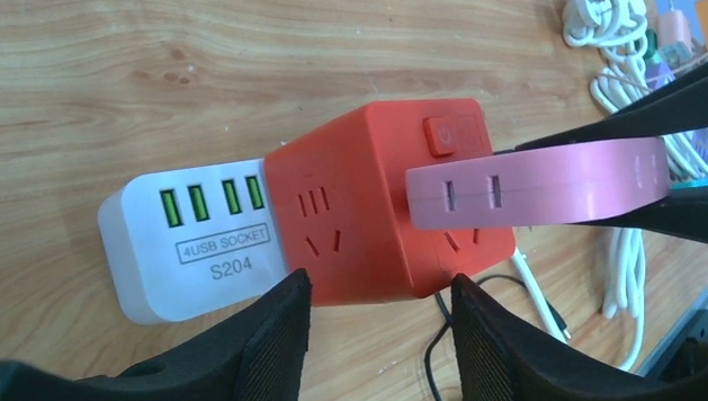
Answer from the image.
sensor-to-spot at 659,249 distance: 19.5 inches
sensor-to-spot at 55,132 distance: 6.8 inches
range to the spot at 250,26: 9.2 inches
